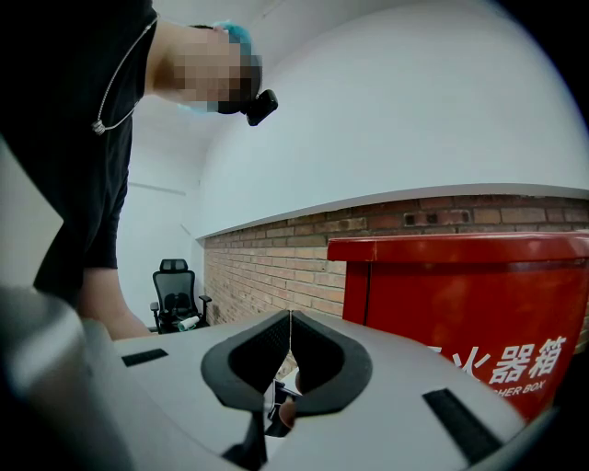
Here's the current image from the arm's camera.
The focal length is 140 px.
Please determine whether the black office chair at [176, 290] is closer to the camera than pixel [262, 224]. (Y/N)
N
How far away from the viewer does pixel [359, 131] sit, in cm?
36.8 cm
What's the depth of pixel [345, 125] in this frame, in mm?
398 mm
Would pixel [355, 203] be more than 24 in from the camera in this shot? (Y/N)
N
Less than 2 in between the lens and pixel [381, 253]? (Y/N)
N
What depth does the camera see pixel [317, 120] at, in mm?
474 mm
